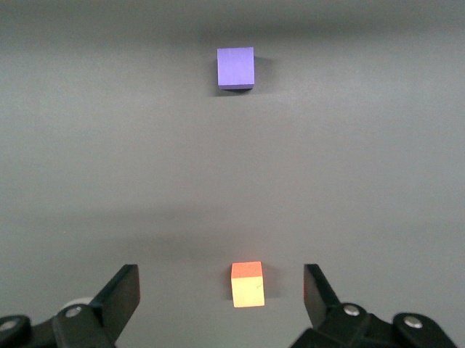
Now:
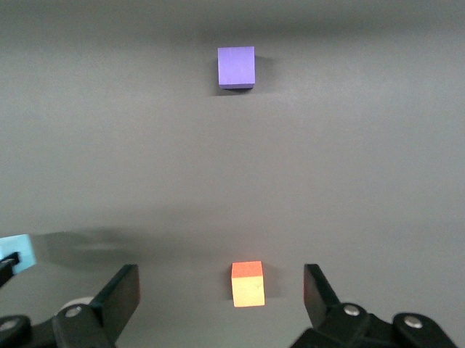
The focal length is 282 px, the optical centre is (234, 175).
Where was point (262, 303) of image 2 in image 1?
[262, 303]
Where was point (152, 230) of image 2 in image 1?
[152, 230]
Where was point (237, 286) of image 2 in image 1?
[237, 287]
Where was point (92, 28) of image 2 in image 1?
[92, 29]
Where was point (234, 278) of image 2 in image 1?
[233, 279]
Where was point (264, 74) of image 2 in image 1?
[264, 74]
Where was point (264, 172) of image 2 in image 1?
[263, 172]
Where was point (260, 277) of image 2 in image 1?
[260, 277]
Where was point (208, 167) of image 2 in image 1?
[208, 168]
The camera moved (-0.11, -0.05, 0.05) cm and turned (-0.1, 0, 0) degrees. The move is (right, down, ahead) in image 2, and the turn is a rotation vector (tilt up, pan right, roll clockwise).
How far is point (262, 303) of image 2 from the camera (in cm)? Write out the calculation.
Match in image 1: (262, 303)
Lens distortion: small
Without the rotation = (262, 303) rotated by (0.1, 0, 0) degrees = (262, 302)
Disparity in y = 302 - 303 = -1 px, too small to triangulate
Depth ≈ 53.8 cm
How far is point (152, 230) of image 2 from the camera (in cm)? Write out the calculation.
Match in image 1: (152, 230)
Lens distortion: small
Without the rotation = (152, 230) rotated by (0.1, 0, 0) degrees = (152, 229)
Disparity in y = 229 - 230 = -1 px, too small to triangulate
Depth ≈ 58.2 cm
